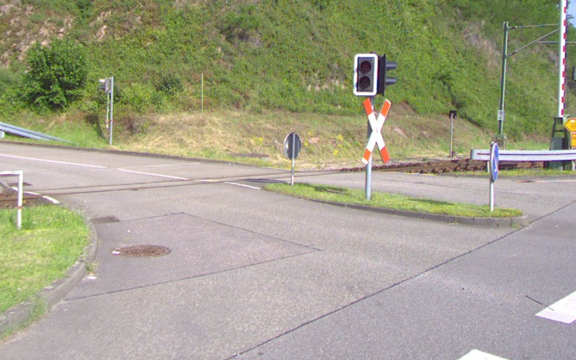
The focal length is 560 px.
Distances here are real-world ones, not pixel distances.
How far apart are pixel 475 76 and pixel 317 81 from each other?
17.9 metres

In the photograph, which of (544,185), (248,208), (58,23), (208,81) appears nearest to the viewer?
(248,208)

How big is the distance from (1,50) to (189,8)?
10930mm

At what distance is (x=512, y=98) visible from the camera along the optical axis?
4577cm

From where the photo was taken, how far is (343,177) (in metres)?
15.4

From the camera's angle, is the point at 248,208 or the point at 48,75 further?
the point at 48,75

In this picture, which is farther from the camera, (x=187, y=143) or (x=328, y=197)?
(x=187, y=143)

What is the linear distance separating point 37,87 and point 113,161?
8326 mm

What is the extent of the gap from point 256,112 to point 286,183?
1398cm

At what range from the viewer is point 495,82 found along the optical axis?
46.9 meters

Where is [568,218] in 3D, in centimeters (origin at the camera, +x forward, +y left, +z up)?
(972, -440, -56)

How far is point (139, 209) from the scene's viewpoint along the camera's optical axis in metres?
9.92

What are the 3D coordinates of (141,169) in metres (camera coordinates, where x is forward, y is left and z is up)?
(16.66, 4.48, 0.30)

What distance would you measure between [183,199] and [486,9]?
49603mm

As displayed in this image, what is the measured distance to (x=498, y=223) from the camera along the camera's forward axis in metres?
9.14

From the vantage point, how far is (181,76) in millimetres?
27784

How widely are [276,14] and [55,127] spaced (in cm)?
1620

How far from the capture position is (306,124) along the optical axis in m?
26.8

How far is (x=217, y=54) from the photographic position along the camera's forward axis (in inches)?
1159

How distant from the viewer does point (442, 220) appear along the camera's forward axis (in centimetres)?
923

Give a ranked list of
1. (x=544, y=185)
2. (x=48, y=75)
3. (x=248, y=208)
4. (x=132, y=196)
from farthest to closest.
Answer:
(x=48, y=75) → (x=544, y=185) → (x=132, y=196) → (x=248, y=208)

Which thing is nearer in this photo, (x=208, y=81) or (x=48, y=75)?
(x=48, y=75)

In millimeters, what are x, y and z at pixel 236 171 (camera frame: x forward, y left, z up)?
(17282, 1614, 256)
